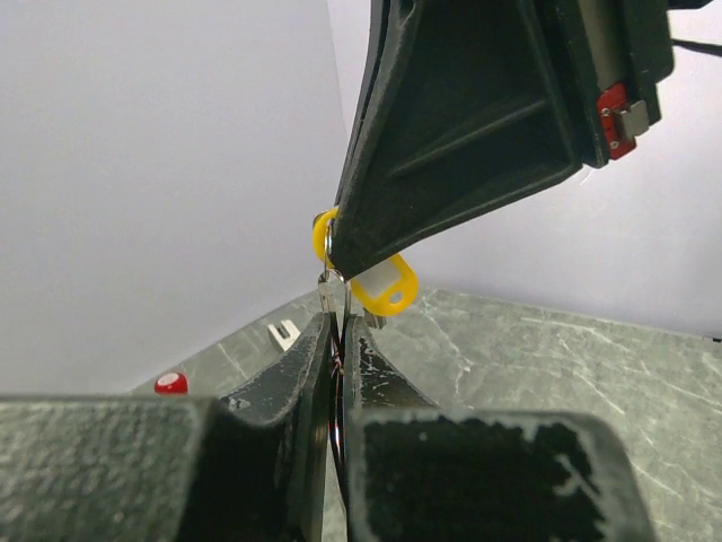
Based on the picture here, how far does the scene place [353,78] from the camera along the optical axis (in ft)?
2.70

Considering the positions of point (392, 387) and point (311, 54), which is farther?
point (311, 54)

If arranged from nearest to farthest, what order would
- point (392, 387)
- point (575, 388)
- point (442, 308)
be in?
point (392, 387)
point (575, 388)
point (442, 308)

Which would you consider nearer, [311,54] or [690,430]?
[690,430]

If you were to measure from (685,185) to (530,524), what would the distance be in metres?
0.67

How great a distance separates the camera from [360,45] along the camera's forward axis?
788 millimetres

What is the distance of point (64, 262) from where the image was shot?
0.57 meters

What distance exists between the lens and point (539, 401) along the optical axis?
49.3cm

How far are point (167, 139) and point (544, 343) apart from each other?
0.60 meters

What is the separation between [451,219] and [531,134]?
0.110 ft

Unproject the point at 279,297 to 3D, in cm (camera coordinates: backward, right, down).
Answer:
(-84.3, -15.4, 4.4)

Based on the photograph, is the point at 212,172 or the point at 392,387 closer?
the point at 392,387

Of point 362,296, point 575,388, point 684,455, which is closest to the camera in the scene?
point 362,296

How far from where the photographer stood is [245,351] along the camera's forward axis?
0.69 m

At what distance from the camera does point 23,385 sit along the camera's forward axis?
1.829ft

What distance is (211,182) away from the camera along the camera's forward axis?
0.70 metres

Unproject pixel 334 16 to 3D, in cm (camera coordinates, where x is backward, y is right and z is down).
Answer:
(-79.9, -4.6, -47.0)

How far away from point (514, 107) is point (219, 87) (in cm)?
65.7

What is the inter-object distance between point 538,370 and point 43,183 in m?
0.65

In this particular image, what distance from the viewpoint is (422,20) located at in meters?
0.11

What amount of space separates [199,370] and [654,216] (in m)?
0.68

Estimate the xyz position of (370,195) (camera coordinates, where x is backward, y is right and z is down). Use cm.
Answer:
(-13.7, 0.3, -2.4)

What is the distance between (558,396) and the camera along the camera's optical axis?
1.621 ft
